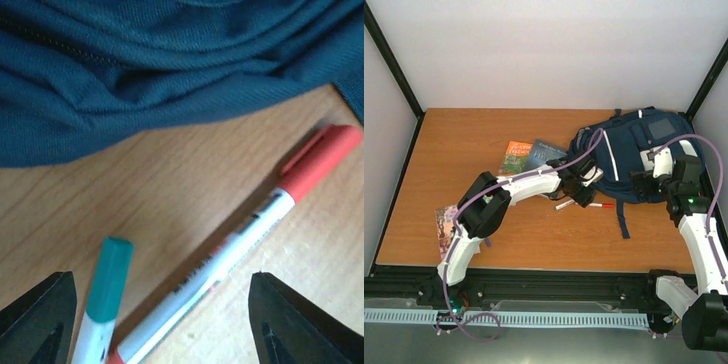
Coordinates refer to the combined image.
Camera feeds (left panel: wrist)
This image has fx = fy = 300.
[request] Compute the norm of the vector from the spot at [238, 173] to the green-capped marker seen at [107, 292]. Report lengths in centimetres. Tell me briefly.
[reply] It's about 7.3 cm.
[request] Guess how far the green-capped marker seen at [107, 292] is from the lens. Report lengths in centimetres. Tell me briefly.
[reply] Maybe 11.1 cm.
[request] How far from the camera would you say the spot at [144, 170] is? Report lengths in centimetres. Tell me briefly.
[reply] The camera is 12.3 cm from the spot at [144, 170].
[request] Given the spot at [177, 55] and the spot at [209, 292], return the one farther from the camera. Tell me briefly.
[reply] The spot at [209, 292] is the farther one.
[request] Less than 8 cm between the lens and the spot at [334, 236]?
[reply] no
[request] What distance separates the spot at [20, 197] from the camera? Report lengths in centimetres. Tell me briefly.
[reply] Somewhere near 11.2 cm.
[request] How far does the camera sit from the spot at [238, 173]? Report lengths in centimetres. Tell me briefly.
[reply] Roughly 13.1 cm.
